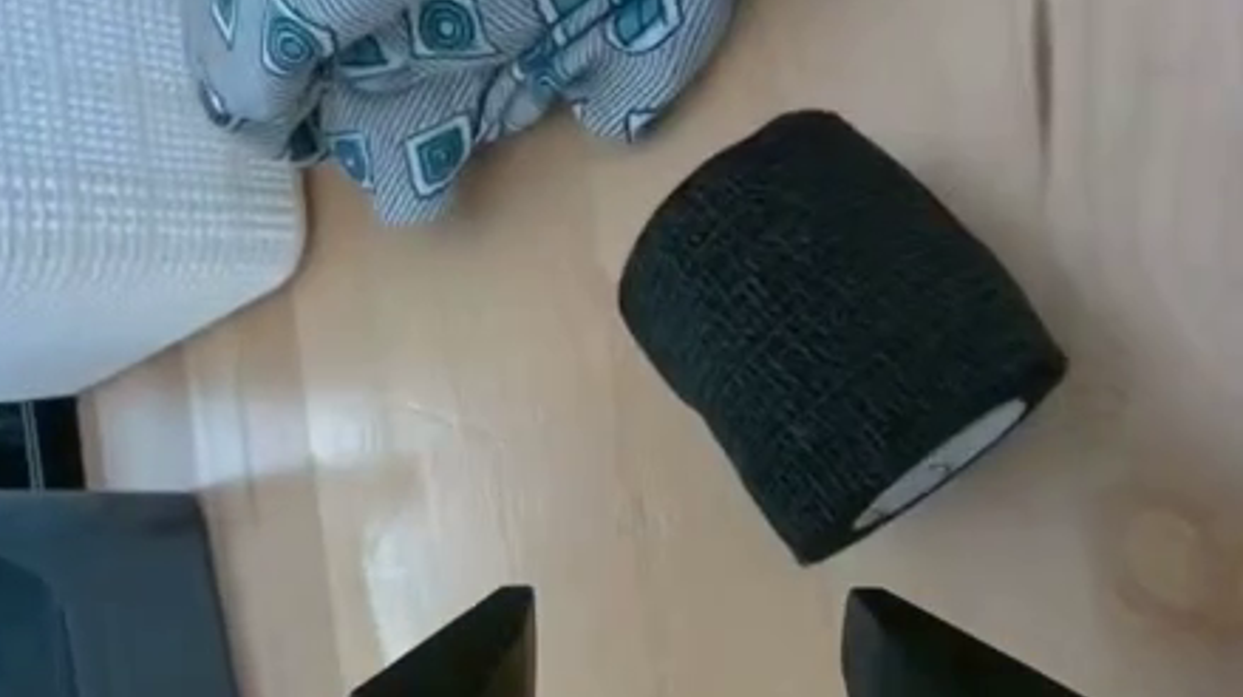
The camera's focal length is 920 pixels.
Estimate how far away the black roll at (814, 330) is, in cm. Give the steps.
Actual span ≈ 4.6 cm
Edges: (700, 415), (957, 225)
Span in the image = √((957 − 700)² + (415 − 225)²) = 320 px
Depth = focal length × actual span ÷ span in the image = 920 × 4.6 ÷ 320 = 13.2 cm
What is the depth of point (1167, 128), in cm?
13.1
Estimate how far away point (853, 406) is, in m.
0.125
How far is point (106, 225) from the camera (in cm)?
24.9
